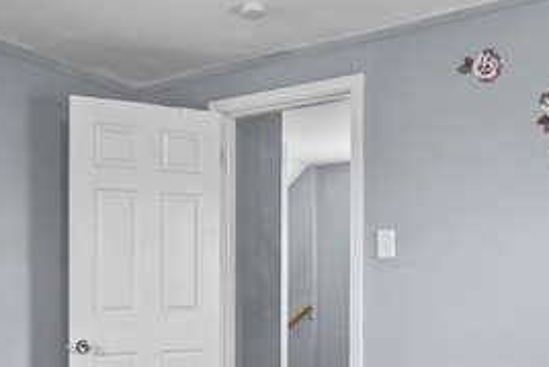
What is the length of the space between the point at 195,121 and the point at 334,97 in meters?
0.76

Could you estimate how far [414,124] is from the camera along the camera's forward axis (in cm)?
307

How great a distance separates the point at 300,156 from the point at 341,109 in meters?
1.61

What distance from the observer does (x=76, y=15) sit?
3.08 metres

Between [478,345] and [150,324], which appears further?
[150,324]

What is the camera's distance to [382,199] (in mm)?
3120

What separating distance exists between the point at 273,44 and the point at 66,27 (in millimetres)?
945

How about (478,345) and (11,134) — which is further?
(11,134)

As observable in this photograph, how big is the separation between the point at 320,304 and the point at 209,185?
3308 millimetres

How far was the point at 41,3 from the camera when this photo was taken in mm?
2948

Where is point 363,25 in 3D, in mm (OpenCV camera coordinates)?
(387, -671, 3167)

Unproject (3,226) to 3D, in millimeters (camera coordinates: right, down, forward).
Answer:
(-1290, 211, 3296)

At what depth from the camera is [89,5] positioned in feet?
9.75

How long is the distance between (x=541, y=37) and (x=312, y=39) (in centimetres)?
103

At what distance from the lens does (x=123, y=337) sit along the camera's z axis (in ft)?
10.9

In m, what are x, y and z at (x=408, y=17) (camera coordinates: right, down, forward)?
(0.56, -0.68, 3.07)

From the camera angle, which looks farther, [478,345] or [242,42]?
[242,42]

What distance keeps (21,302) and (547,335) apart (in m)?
2.39

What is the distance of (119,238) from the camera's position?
3.40 m

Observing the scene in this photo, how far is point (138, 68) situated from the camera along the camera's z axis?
12.5 feet

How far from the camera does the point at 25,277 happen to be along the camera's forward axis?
336cm
